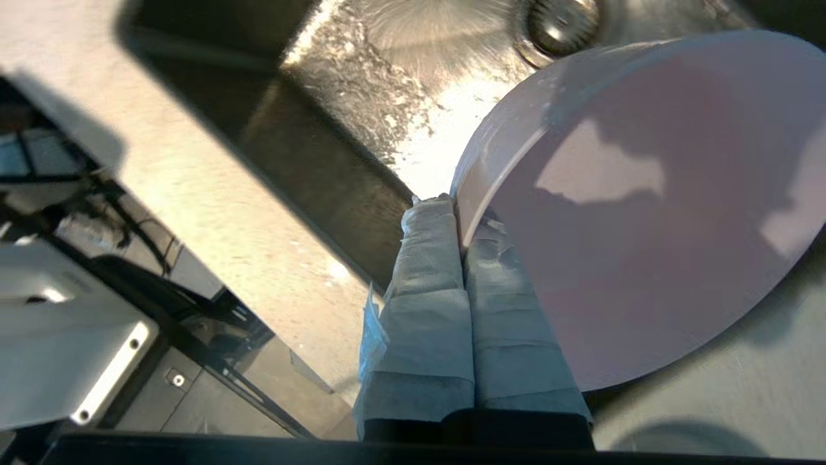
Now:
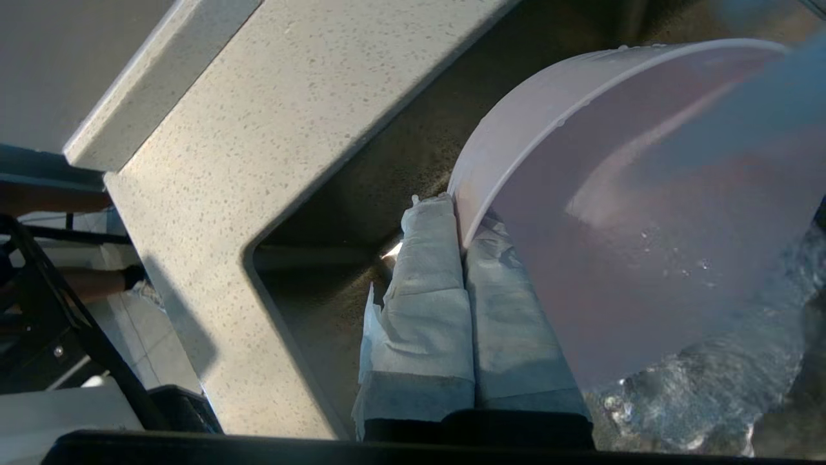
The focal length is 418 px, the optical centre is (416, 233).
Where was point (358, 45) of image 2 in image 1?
out of view
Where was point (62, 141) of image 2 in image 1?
out of view
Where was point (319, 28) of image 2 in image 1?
out of view
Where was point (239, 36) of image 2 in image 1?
out of view
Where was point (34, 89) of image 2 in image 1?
out of view
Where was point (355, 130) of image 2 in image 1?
out of view
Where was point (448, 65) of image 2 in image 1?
out of view
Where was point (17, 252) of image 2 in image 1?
out of view
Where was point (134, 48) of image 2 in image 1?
out of view
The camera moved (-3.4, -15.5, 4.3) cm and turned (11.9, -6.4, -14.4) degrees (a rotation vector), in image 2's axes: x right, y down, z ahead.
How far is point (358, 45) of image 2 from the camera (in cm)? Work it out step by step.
In image 1: out of view, so can't triangulate
Estimated depth ≈ 32.1 cm
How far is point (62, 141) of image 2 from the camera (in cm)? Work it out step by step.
In image 1: out of view, so can't triangulate
Estimated depth ≈ 36.5 cm
